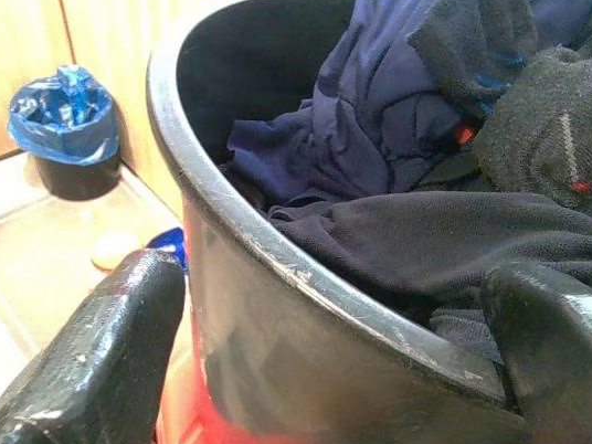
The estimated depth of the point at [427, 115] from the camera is 26.2 cm.
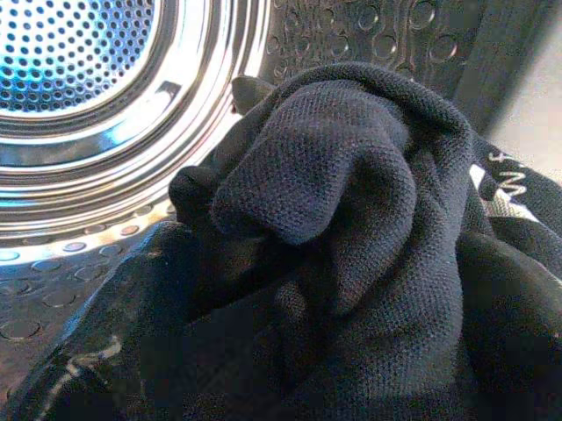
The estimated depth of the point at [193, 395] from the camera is 7.6 cm.
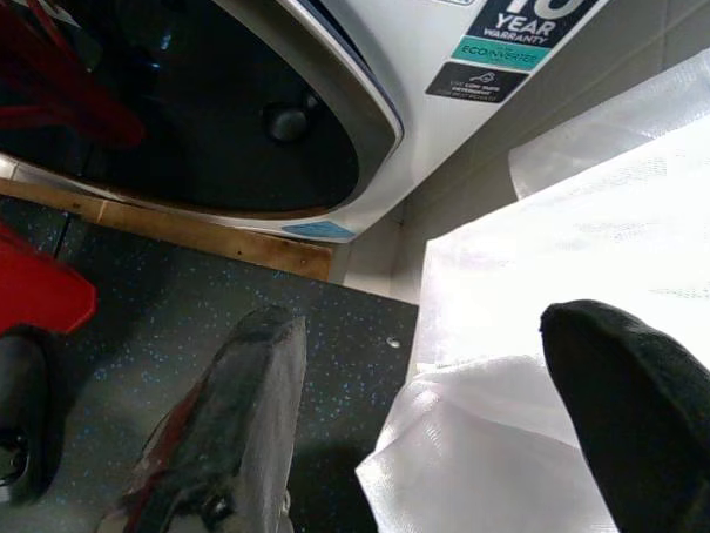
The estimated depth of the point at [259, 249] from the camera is 69.7 cm.
